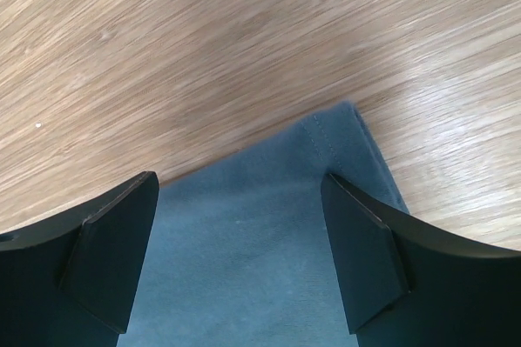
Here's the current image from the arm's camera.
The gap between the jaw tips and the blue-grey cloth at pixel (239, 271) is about 0.060 m.
